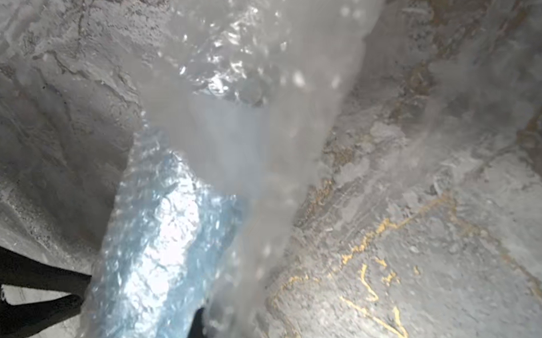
Pixel x=444, y=156 is at a depth of 17 centimeters.
Going straight from pixel x=463, y=1 to pixel x=217, y=326 covers 15 centimeters.
Pixel x=482, y=24 appears at a camera distance of 16 centimeters.
As far as I can tell, pixel x=217, y=326 is 9 centimeters from the camera.
